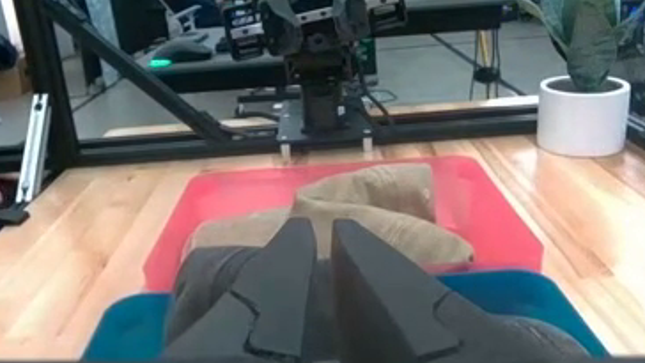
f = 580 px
Which has the larger distance to the camera, the spot at (452,305) or the spot at (622,353)? the spot at (622,353)
closer to camera: the spot at (156,300) or the spot at (624,124)? the spot at (156,300)
Of the spot at (75,236) and the spot at (599,300), which has the smaller depth? the spot at (599,300)
Distance, the spot at (75,236) to the spot at (452,305) (centimeters)? 56.9 cm
The spot at (624,124) and the spot at (599,300): distance (centimeters)? 32.5 cm
